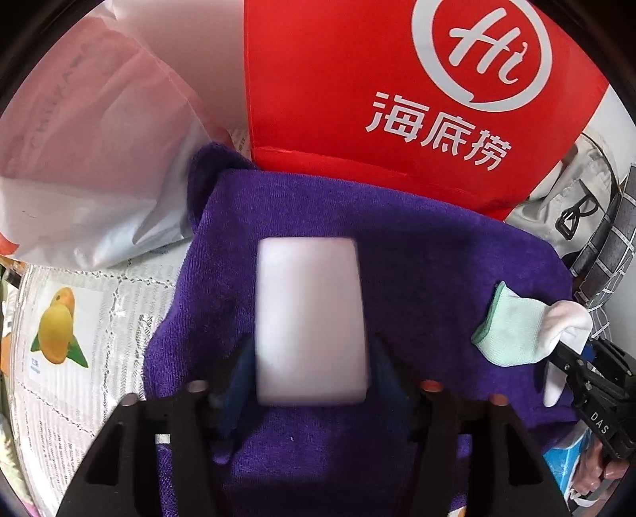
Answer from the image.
The vector from the white sponge block at (x=311, y=322) to point (x=163, y=168) has a length of 4.5 in.
Measured from the camera, the closer of the purple towel at (x=429, y=255) and the white sponge block at (x=311, y=322) is the white sponge block.
Of point (x=163, y=168) and point (x=317, y=153), the one farther from the camera is point (x=317, y=153).
The distance between the lens and point (x=392, y=474) is 4.3 in.
In camera coordinates, point (x=229, y=329) has a depth of 4.7 in.
The extra depth of point (x=374, y=329) over point (x=276, y=366) is 2.1 in.
